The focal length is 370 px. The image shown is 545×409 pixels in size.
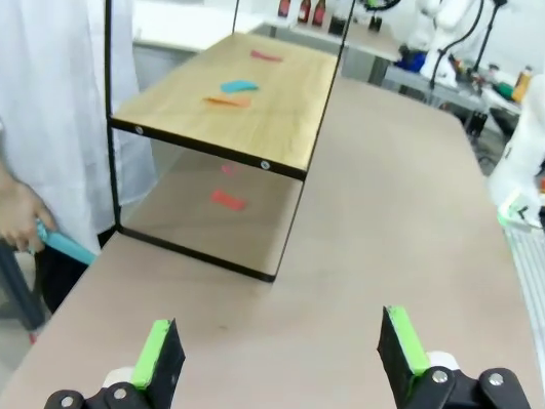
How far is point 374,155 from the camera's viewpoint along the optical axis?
28.18 inches

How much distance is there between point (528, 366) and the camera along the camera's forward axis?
390 millimetres

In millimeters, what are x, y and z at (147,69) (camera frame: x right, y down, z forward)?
(-467, -514, 1289)

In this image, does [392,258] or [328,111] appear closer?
[392,258]

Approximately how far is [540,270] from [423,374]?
96.0cm

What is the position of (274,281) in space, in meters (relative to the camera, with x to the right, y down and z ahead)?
(0.003, 0.091, 0.433)

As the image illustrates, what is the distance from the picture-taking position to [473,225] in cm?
60.8

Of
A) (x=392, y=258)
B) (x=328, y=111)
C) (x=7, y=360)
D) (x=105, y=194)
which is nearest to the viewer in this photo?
(x=392, y=258)

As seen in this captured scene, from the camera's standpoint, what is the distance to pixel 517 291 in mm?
497

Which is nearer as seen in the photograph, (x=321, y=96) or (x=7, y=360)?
(x=321, y=96)

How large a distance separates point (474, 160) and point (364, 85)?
15.35 inches

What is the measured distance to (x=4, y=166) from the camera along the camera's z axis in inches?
18.38

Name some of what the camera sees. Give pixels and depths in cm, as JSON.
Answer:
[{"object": "shelf", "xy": [271, 103], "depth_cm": 42.4}]

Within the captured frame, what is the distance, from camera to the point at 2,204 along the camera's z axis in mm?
470

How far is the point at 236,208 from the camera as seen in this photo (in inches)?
20.45

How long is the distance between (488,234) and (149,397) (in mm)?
656

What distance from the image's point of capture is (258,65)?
1.699 feet

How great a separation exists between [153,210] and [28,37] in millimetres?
301
